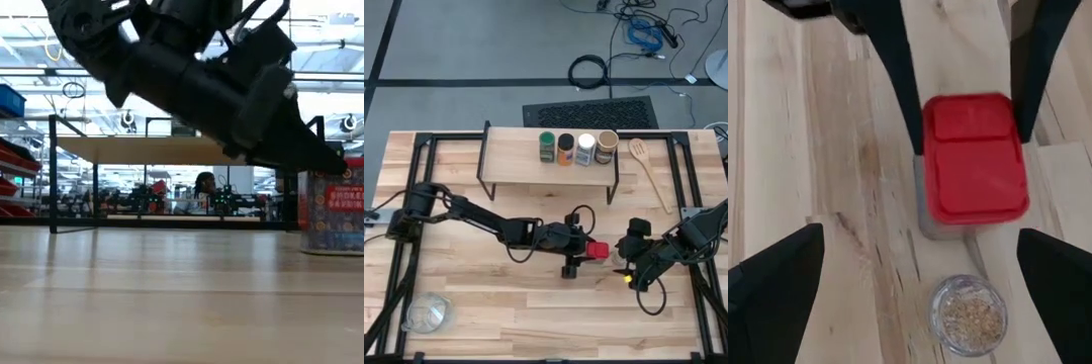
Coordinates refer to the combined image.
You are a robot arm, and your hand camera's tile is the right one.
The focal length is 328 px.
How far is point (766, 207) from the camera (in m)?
0.24
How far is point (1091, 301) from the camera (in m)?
0.07
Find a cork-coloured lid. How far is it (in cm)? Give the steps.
Location: (969, 316)
Endpoints: (941, 342), (994, 288)
Apparent size = sqrt((994 - 941)^2 + (342 - 288)^2) = 76 px
Physical size: about 3.8 cm
Depth = focal length * physical size / apparent size = 328 * 3.8 / 76 = 16.4 cm
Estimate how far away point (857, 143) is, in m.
0.25
